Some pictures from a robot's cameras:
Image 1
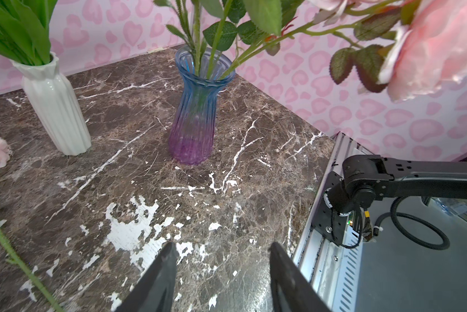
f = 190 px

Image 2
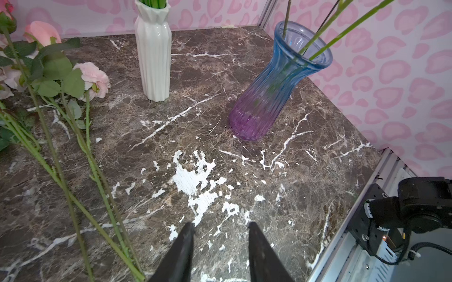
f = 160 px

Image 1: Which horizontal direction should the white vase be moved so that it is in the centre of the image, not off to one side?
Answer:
right
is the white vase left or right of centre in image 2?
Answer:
left
